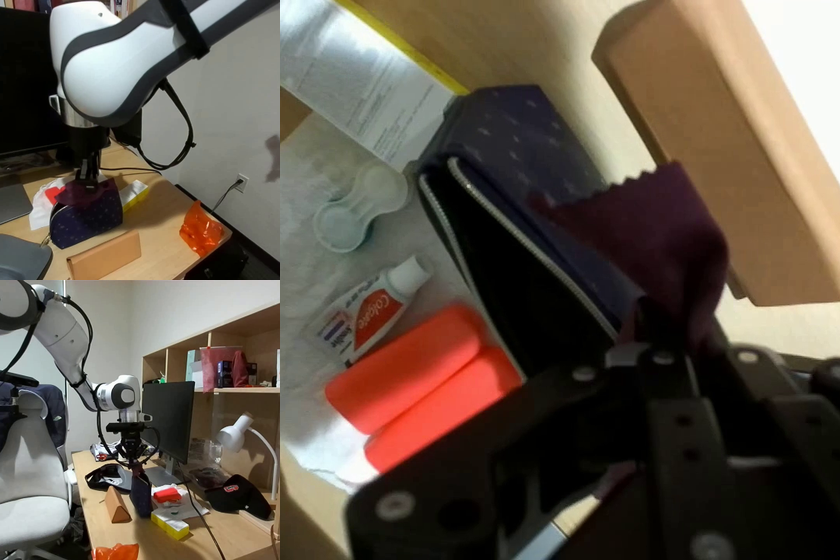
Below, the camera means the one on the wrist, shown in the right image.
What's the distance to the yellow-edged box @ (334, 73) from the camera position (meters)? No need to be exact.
0.28 meters
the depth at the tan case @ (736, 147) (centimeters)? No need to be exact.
26 centimeters
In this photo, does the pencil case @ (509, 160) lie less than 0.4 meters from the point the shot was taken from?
Yes
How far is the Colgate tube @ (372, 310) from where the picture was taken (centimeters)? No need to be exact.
34 centimeters
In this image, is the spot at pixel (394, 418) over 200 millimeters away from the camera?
Yes
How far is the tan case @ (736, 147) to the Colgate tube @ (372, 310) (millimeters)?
221 millimeters
